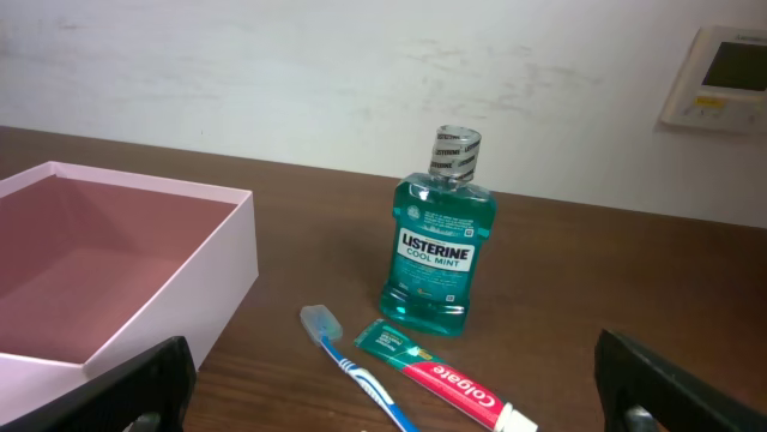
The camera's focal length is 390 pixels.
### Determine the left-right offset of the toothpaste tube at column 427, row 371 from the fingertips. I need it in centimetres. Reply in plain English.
The off-center distance of the toothpaste tube at column 427, row 371 from the gripper centerline is 3.3 centimetres right.

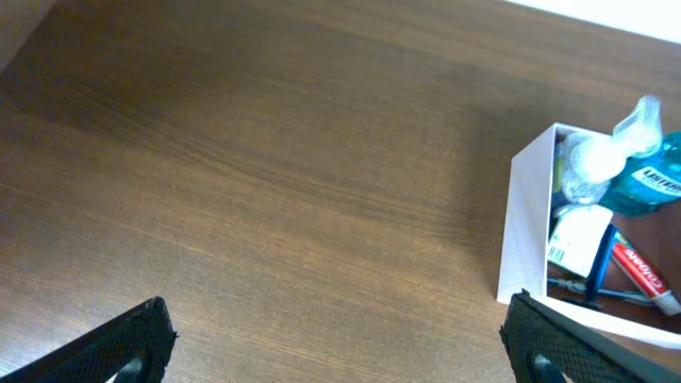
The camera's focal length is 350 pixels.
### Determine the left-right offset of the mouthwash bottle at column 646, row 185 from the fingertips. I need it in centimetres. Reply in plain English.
The off-center distance of the mouthwash bottle at column 646, row 185 from the gripper centerline is 33.3 centimetres right.

